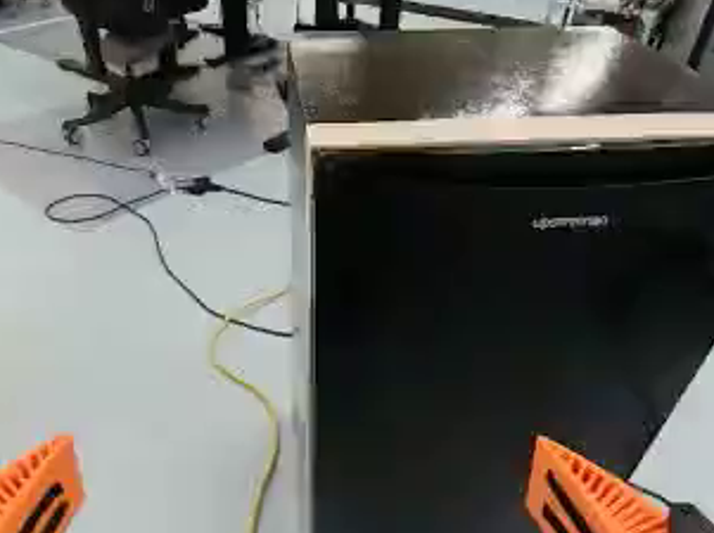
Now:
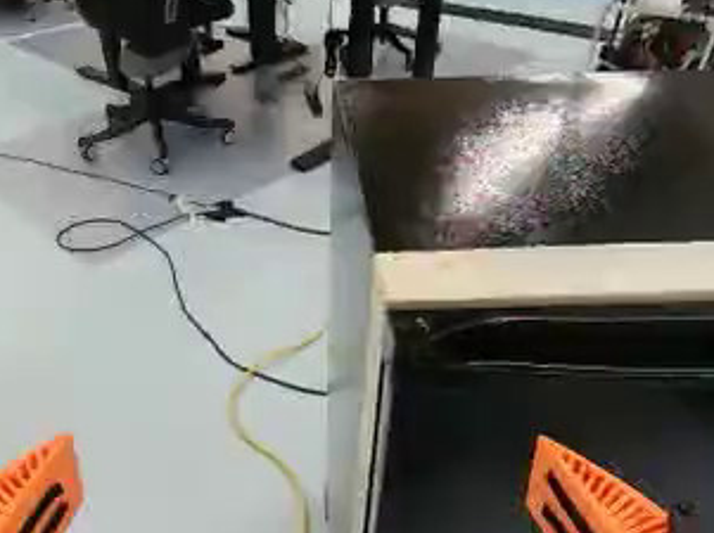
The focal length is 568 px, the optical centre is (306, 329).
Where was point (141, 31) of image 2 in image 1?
[120, 20]
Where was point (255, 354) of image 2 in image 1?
[231, 305]
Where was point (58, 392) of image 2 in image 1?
[53, 338]
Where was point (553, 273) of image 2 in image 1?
[423, 133]
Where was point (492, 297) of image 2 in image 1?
[380, 144]
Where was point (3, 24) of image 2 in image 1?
out of view
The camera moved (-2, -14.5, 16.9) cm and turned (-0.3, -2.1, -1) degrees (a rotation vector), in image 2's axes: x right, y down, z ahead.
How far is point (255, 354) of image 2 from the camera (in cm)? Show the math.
Same point in image 1: (231, 305)
Lens distortion: small
Corrected for the turn = (231, 305) rotated by (0.3, 2.1, 1) degrees = (253, 301)
Parallax in y = 301 - 354 = -53 px
Pixels from centre = 301 - 329 = -28 px
Depth = (focal length · move down - pixels from centre · move ahead) / parallax = (568 · (-14.5) - (-28) · 16.9) / (-53) = (-8236 - (-473.2)) / (-53) = -7762.8 / (-53) = 146.5 cm
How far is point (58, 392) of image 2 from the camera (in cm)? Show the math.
Same point in image 1: (53, 338)
Lens distortion: small
Corrected for the turn = (53, 338) rotated by (0.3, 2.1, 1) degrees = (77, 331)
Parallax in y = 331 - 392 = -61 px
Pixels from centre = 331 - 329 = 2 px
Depth = (focal length · move down - pixels from centre · move ahead) / parallax = (568 · (-14.5) - 2 · 16.9) / (-61) = (-8236 - 33.8) / (-61) = -8269.8 / (-61) = 135.6 cm
